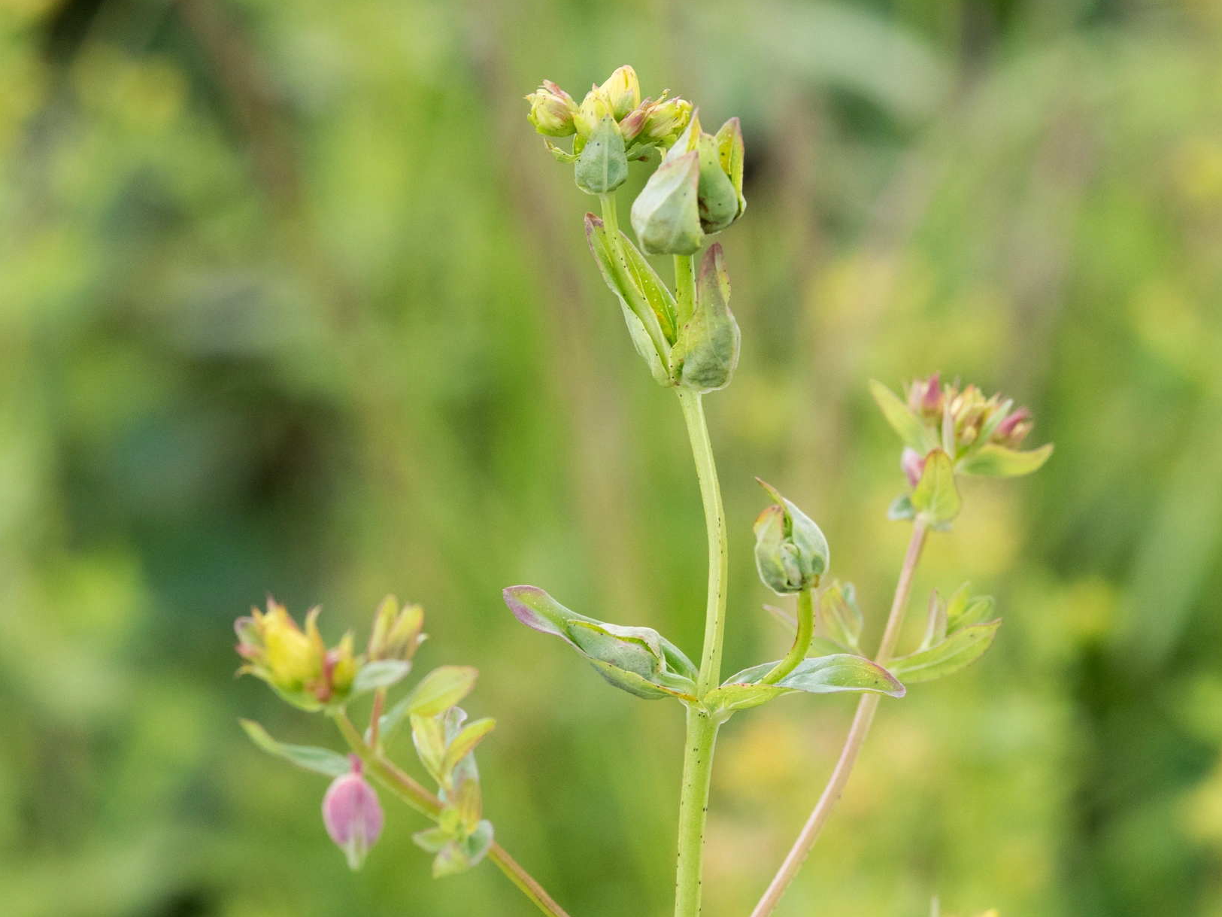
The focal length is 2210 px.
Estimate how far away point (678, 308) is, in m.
0.215
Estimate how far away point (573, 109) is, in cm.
22.6
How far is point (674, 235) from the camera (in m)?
0.206
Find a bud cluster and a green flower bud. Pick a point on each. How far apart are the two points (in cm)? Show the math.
Bud cluster: pixel (295, 657), depth: about 20.9 cm
Green flower bud: pixel (789, 546), depth: about 20.8 cm
Difference in the image plane: about 4.8 cm
Depth difference = 20.9 - 20.8 = 0.1 cm
Straight-line distance = sqrt(difference in the image plane^2 + depth difference^2) = sqrt(4.8^2 + 0.1^2) = 4.8 cm
